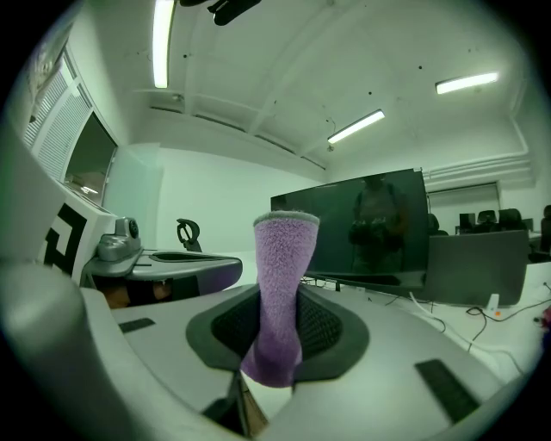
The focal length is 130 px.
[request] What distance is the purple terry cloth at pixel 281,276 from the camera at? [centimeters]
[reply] 9.1 cm from the camera.
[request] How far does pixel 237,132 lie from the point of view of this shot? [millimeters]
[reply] It's roughly 2604 mm from the lens.
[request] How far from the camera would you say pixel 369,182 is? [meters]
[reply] 0.357 m or so.
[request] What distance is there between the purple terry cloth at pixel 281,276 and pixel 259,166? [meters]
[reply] Around 3.034 m, point to point.
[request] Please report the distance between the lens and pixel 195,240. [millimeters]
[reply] Close to 721 mm.
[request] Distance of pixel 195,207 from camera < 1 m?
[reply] nope
